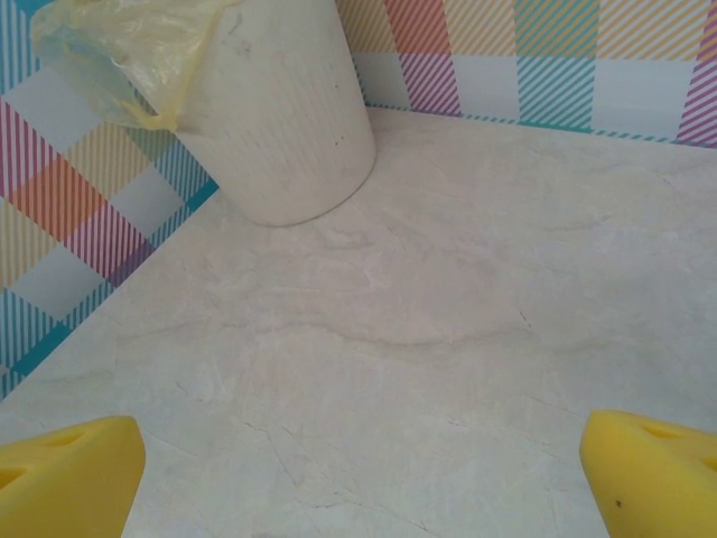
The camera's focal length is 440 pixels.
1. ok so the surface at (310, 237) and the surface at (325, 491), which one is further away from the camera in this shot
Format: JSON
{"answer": "surface at (310, 237)"}
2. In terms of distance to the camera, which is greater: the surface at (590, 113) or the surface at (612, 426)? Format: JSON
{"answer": "surface at (590, 113)"}
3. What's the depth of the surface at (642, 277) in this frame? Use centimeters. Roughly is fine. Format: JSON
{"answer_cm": 38}
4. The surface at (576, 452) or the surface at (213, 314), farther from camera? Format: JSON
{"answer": "surface at (213, 314)"}
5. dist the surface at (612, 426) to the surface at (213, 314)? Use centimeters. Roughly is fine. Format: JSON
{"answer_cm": 50}
